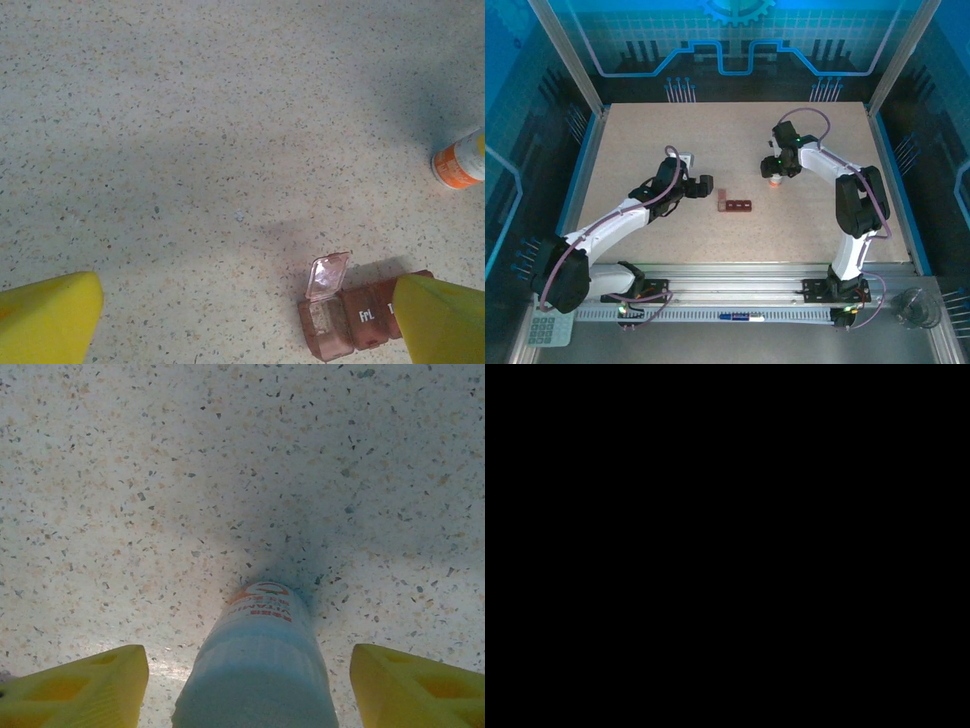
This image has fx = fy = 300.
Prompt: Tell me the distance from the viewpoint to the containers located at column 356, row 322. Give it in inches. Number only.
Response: 8.1

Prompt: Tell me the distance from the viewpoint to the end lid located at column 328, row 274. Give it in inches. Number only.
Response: 7.7

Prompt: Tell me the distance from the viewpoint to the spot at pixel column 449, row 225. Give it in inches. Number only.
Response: 11.1

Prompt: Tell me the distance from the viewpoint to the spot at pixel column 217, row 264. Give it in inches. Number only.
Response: 8.7

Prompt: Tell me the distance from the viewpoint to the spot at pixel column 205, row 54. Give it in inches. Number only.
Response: 11.2

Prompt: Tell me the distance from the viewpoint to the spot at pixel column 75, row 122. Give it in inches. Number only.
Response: 9.1

